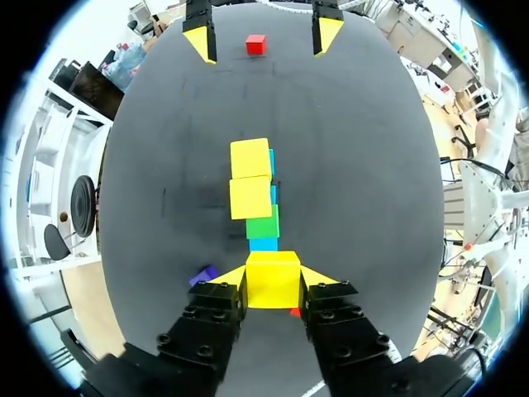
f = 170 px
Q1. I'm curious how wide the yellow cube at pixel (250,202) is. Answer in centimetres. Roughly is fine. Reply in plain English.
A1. I'd say 3 cm.

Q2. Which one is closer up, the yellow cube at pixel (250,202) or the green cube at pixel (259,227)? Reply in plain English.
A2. The yellow cube is closest.

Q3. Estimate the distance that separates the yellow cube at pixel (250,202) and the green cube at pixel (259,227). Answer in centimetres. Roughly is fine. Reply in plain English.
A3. The distance is about 4 cm.

